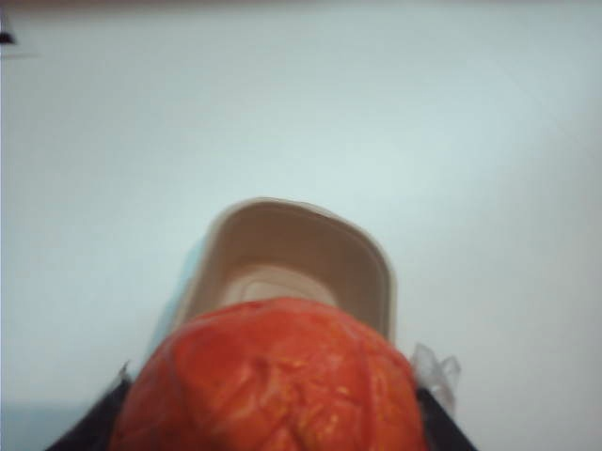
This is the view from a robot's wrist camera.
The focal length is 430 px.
Query: Depth difference? the surface at (549, 210) vs. the surface at (127, 238). Measure in meters. Roughly is fine.
Result: roughly 0.15 meters
Query: Could you estimate how far the surface at (475, 247) is from the camera (meters)? Roughly is fine.
Result: roughly 0.36 meters
Query: Camera distance of the surface at (462, 208) (meters)? Roughly is fine.
Result: roughly 0.38 meters
Query: In this picture, how far from the camera is the surface at (280, 412) (meters)? Roughly is fine.
Result: roughly 0.07 meters
Query: Which one is closer up, the surface at (88, 218) or the surface at (527, 168)?
Result: the surface at (88, 218)
Query: How far is the surface at (475, 247) from the surface at (527, 168) (meters)? Roughly is fine.
Result: roughly 0.15 meters
